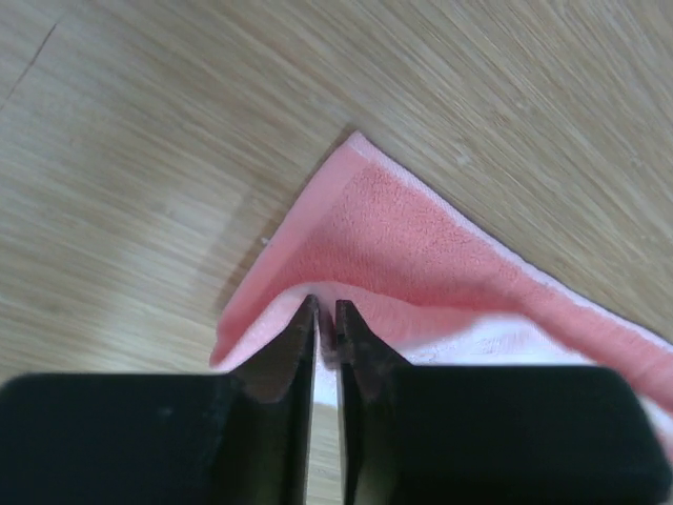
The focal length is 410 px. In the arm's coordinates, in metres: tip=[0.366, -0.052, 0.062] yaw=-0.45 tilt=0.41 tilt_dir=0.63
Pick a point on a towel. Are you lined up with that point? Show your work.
Towel: pixel (368, 237)
Where the gripper would land: (307, 242)
Gap right in the picture ≈ 0.030 m
Gap up in the picture ≈ 0.001 m
Picture right, in the arm's axes = (cos(yaw), sin(yaw)) = (cos(-0.45), sin(-0.45)) = (0.900, -0.435)
Picture up, in the arm's axes = (-sin(yaw), cos(yaw)) = (0.435, 0.900)
Move = gap right × picture right + gap up × picture up = 0.030 × (0.900, -0.435) + 0.001 × (0.435, 0.900) = (0.027, -0.012) m
Target = tip + move = (0.366, -0.052) + (0.027, -0.012) = (0.393, -0.064) m
Distance to move = √(0.027² + (-0.012)²) = 0.030 m
Lined up (within 0.02 m)? 0.030 ≥ 0.02, so no
